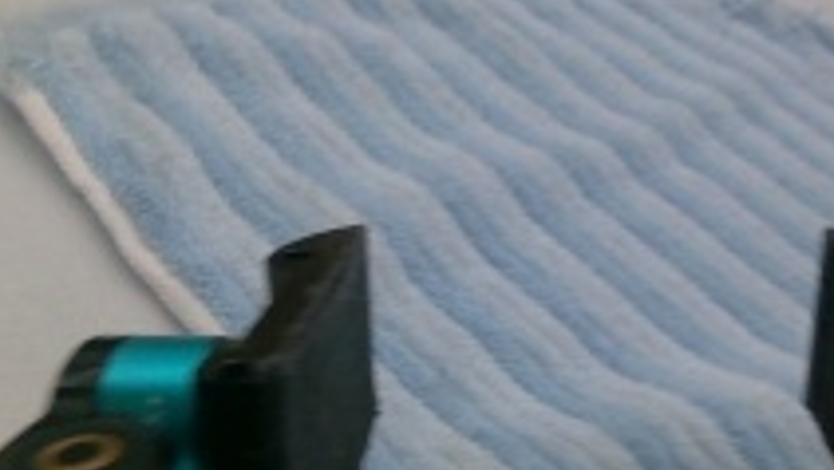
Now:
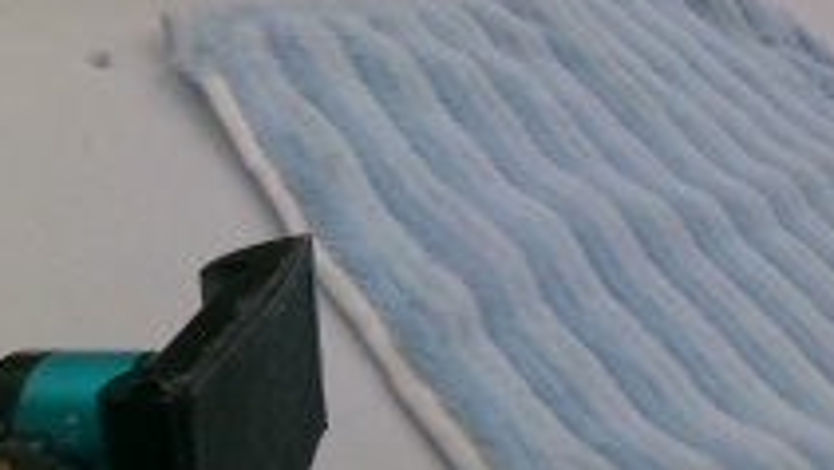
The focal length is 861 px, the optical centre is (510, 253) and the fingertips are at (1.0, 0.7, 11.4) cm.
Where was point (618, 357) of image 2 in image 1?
[497, 331]
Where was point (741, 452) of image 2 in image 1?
[633, 415]
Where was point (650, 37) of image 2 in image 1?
out of view
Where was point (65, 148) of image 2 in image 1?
out of view
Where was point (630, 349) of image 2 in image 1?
[511, 320]
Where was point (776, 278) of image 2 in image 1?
[676, 218]
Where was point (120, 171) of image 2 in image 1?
out of view
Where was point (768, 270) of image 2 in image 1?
[667, 210]
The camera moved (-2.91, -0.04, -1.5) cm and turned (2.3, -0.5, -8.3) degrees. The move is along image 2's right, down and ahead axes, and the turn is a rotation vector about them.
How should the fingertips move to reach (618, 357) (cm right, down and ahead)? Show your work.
In image 1: (497, 331)
Lens distortion: small
Without the rotation = (497, 331) rotated by (-2.3, 0.5, 8.3) degrees = (491, 364)
Shift in x = 491 - 618 = -127 px
Pixels from centre = 491 - 510 = -19 px
Depth = (focal length · move right - pixels from centre · move ahead) / shift = (861 · (-2.91) - (-19) · (-1.5)) / (-127) = (-2505.51 - 28.5) / (-127) = -2534.01 / (-127) = 20.0 cm
Right of the camera = (x - centre x) · depth / focal length = (618 - 510) · 20.0 / 861 = 2.5 cm
Down from the camera = (y - centre y) · depth / focal length = (357 - 253) · 20.0 / 861 = 2.4 cm
Offset = (right, down, depth) - fingertips = (2.5, 2.4, 20.0) - (1.0, 0.7, 11.4) = (1.5, 1.7, 8.6) cm
Would closing now pinch that exact spot? no
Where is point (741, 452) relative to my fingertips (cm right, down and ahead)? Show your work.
In image 1: (633, 415)
Lens distortion: small
Without the rotation = (633, 415) rotated by (-2.3, 0.5, 8.3) degrees = (614, 468)
Shift in x = 614 - 741 = -127 px
Pixels from centre = 614 - 510 = 104 px
Depth = (focal length · move right - pixels from centre · move ahead) / shift = (861 · (-2.91) - 104 · (-1.5)) / (-127) = (-2505.51 - (-156)) / (-127) = -2349.51 / (-127) = 18.5 cm
Right of the camera = (x - centre x) · depth / focal length = (741 - 510) · 18.5 / 861 = 5.0 cm
Down from the camera = (y - centre y) · depth / focal length = (452 - 253) · 18.5 / 861 = 4.3 cm
Offset = (right, down, depth) - fingertips = (5.0, 4.3, 18.5) - (1.0, 0.7, 11.4) = (4.0, 3.6, 7.1) cm
Would closing now pinch that exact spot? no
